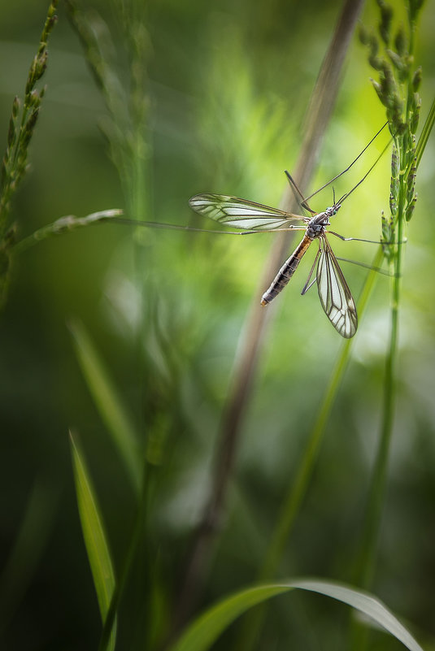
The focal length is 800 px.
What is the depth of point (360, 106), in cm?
19.1
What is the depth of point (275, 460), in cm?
20.0
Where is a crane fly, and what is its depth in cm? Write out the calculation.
Pixel: (312, 228)
Edge pixels: (197, 194), (356, 313)
Size in pixels = sqrt((356 - 197)^2 + (313 - 194)^2) = 199 px
Real size ≈ 3.3 cm
Distance = focal length * real size / size in pixels = 800 * 3.3 / 199 = 13.3 cm
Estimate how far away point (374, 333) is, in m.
0.186
